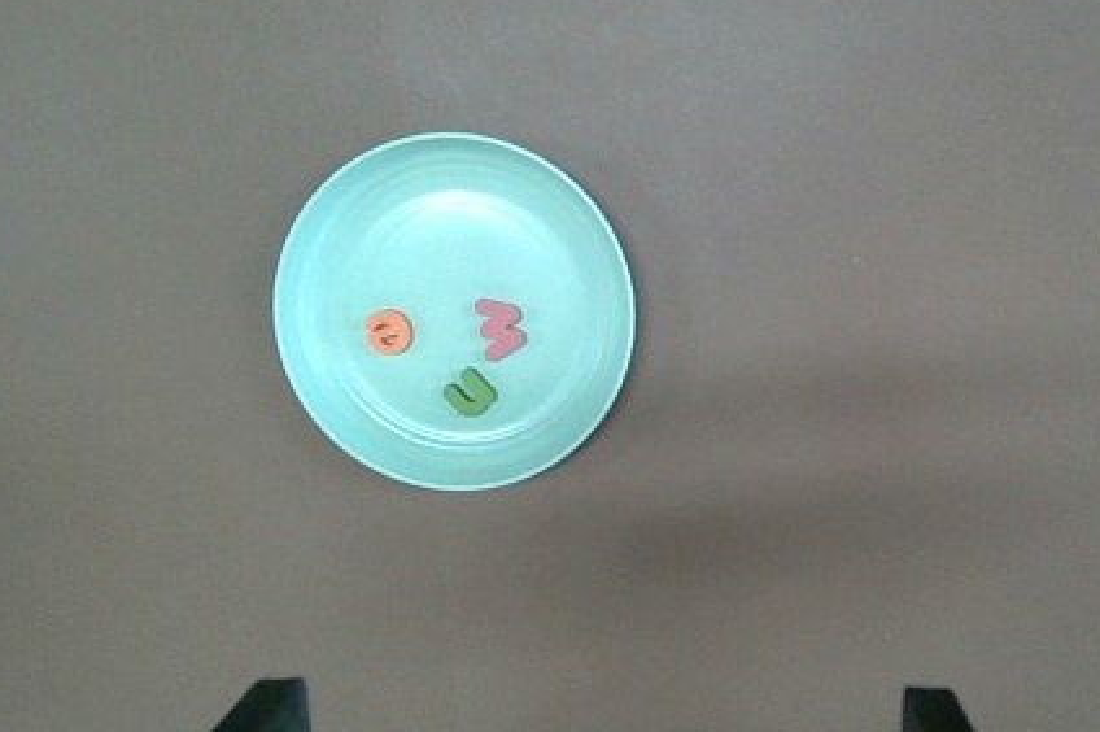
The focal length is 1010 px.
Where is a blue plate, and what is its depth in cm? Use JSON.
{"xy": [452, 310], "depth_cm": 57.0}
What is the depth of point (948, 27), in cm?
54.5
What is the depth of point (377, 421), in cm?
57.3
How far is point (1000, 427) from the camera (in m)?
0.580
